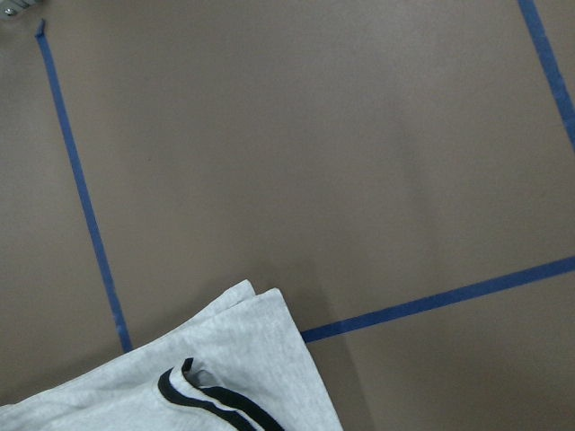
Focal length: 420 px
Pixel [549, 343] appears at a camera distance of 29 centimeters.
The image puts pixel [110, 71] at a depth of 38 centimeters.
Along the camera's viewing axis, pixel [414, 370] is 31 centimeters out.
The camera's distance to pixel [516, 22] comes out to 30 centimeters.
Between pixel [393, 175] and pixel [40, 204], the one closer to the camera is pixel [393, 175].
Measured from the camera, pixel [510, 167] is 30 centimeters away.
